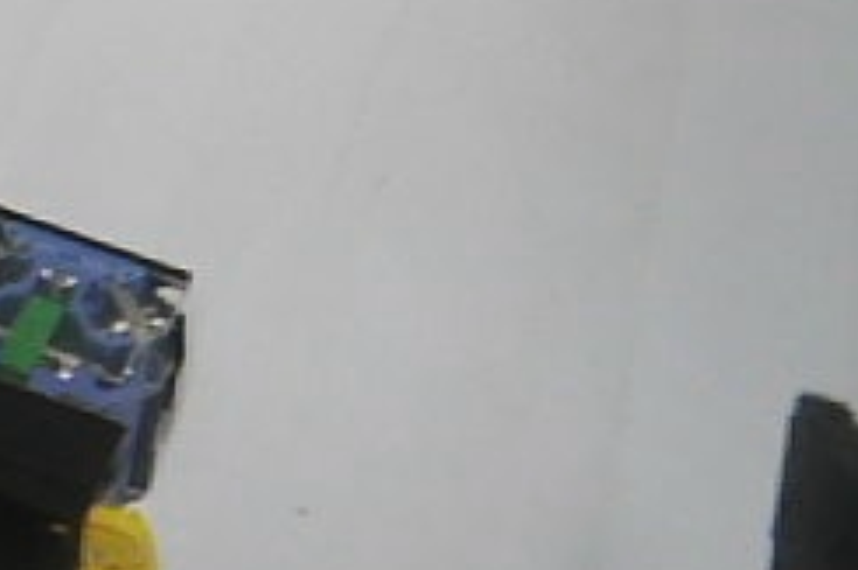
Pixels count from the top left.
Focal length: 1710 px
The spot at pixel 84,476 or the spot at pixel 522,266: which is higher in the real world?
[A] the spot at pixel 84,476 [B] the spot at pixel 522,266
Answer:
A
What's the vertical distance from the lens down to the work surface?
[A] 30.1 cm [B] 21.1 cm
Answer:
B
